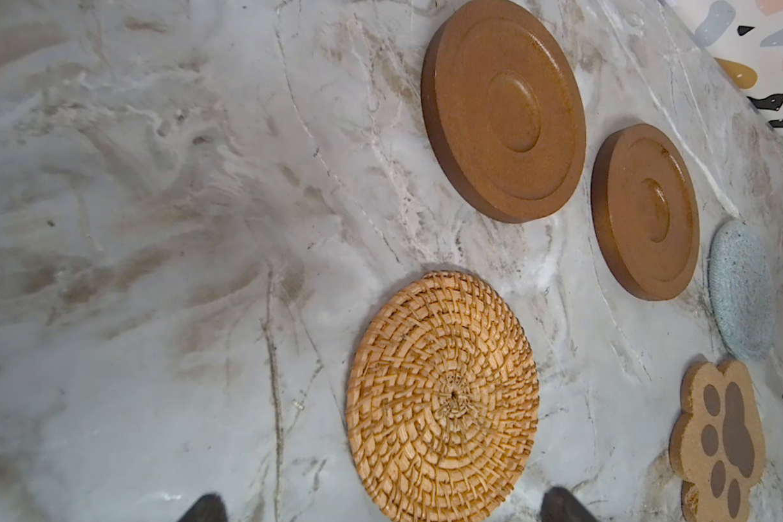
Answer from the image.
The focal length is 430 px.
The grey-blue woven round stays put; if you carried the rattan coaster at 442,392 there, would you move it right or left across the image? Right.
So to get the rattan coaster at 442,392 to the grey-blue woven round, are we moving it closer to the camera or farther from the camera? Farther.
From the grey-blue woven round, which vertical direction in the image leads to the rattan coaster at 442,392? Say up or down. Down.
